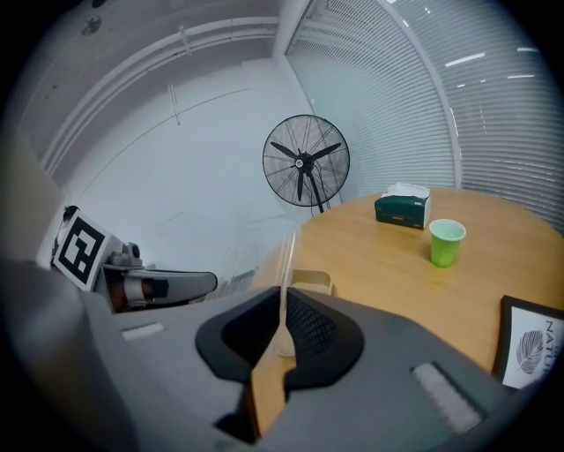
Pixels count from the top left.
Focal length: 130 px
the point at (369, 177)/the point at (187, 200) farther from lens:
point at (187, 200)
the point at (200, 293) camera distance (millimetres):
130
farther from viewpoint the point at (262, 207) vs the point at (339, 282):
point at (262, 207)
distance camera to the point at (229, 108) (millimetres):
1102
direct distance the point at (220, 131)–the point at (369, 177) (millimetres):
1485
